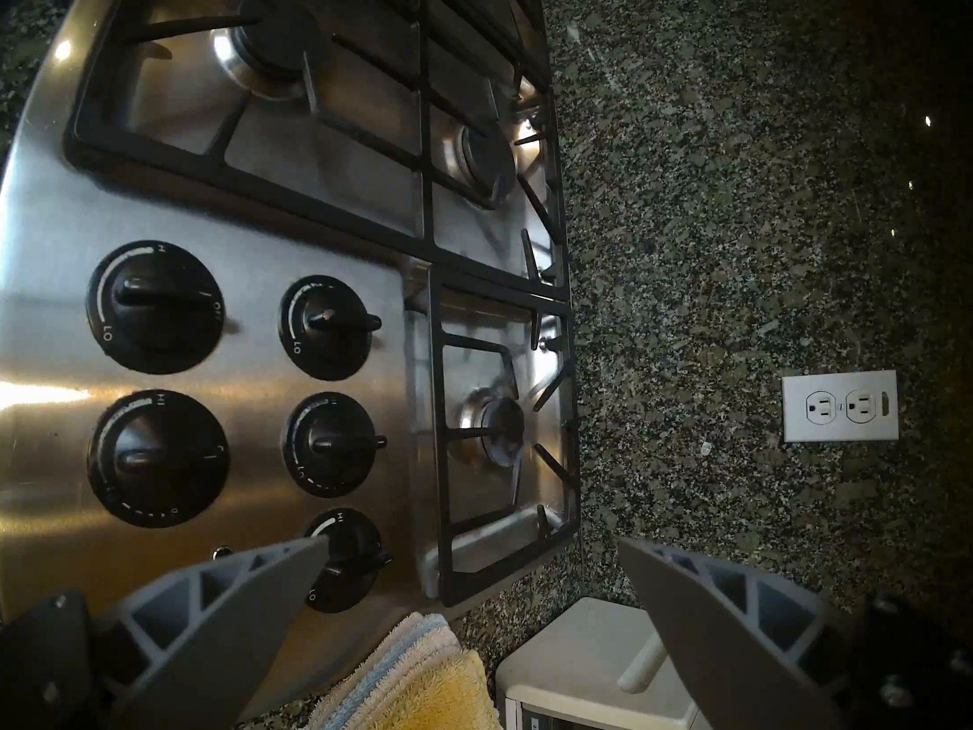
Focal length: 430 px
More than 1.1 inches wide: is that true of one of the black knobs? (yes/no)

yes

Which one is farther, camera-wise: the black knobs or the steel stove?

black knobs

